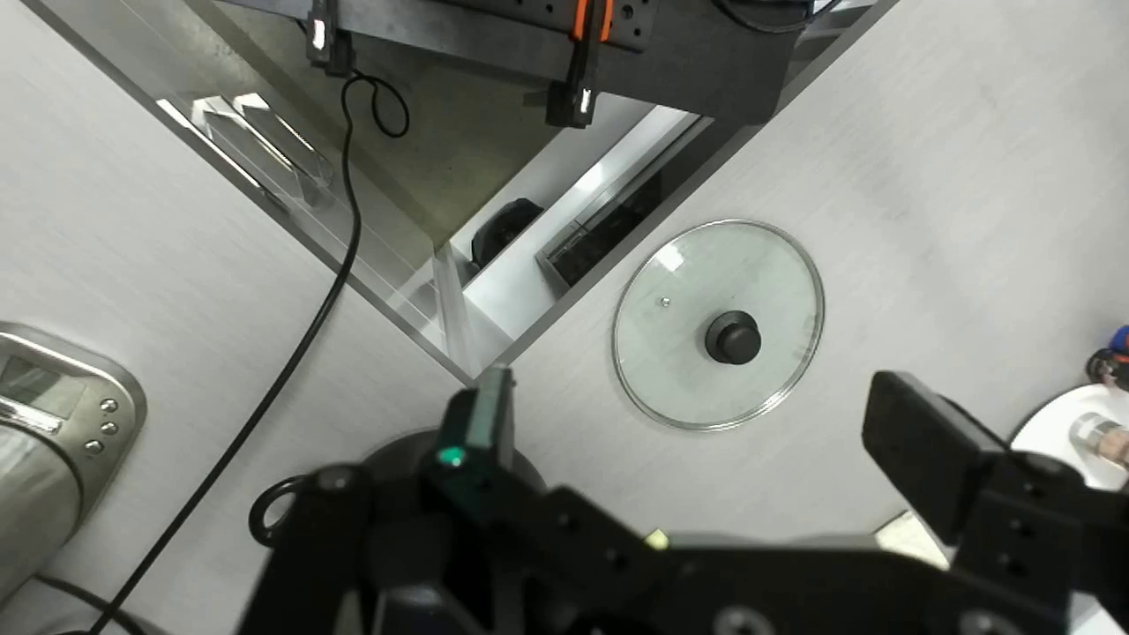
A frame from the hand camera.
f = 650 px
Say the depth of the black knob seen at 730,333. Reply in plain English.
=> It's roughly 69.5 cm from the lens.
What does the black knob seen at 730,333 measure across? Reply in plain English.
=> I'd put it at 5.9 cm.
